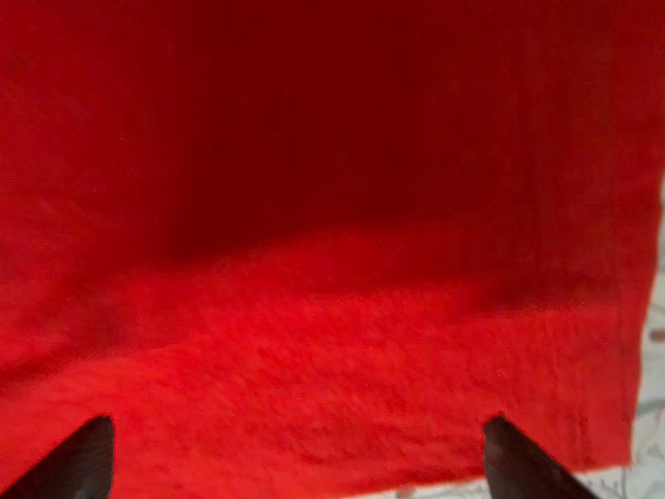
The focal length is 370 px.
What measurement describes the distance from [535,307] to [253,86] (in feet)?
0.34

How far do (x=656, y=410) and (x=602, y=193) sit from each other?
9.4cm

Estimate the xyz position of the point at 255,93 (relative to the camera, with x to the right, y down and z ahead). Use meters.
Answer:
(-0.019, -0.035, 0.086)

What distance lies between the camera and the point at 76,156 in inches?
3.39

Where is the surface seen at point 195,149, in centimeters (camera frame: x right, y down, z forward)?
(-3.5, -2.3, 9.0)

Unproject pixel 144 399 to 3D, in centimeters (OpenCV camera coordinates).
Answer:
(-6.2, 4.6, 12.1)

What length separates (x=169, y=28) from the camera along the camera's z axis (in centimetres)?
7.8

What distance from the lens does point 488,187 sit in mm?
105

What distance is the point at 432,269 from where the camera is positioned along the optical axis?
0.11m

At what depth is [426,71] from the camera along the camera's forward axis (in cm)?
9.0

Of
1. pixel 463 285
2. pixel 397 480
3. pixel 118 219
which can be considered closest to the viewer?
pixel 118 219

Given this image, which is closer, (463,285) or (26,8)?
(26,8)

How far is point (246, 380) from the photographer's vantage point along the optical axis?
12.2cm

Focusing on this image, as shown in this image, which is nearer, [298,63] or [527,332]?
[298,63]

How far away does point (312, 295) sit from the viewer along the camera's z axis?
0.11 m

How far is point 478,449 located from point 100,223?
0.494 feet

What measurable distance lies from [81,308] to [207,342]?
3.7 cm

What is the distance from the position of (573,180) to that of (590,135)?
1.1 cm

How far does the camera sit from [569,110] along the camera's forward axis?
3.88 inches

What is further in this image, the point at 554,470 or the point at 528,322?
the point at 528,322

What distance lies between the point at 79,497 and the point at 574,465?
0.569ft

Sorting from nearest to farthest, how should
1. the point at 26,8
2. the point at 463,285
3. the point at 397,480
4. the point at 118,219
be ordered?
the point at 26,8 → the point at 118,219 → the point at 463,285 → the point at 397,480

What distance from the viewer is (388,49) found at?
0.09 metres
